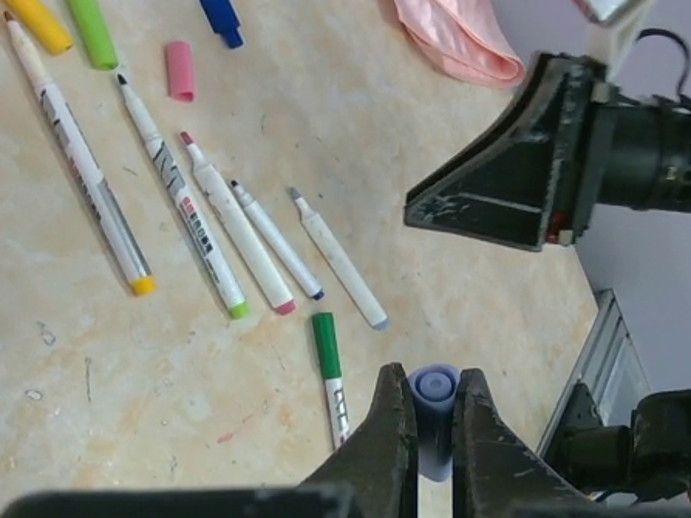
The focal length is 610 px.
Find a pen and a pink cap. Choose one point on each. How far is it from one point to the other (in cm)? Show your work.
Pen: pixel (84, 166), depth ~ 26.8 cm
Pink cap: pixel (180, 68), depth ~ 32.3 cm
Offset in the image plane ~ 6.8 cm
Depth offset = 32.3 - 26.8 = 5.5 cm
Straight-line distance = sqrt(offset in the image plane**2 + depth offset**2) = sqrt(6.8**2 + 5.5**2) = 8.7 cm
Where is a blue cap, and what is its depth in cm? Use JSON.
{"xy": [215, 2], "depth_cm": 35.2}
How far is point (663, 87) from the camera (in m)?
0.71
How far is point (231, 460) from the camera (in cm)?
30.9
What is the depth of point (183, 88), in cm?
32.2
